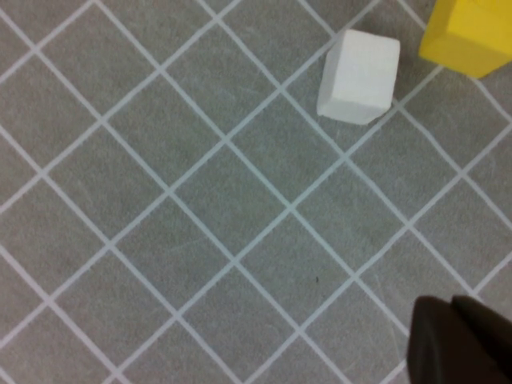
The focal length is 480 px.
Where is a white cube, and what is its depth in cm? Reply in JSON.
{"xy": [358, 76], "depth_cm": 21.4}
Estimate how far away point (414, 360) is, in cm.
11.5
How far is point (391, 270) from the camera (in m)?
0.247
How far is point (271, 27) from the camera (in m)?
0.249
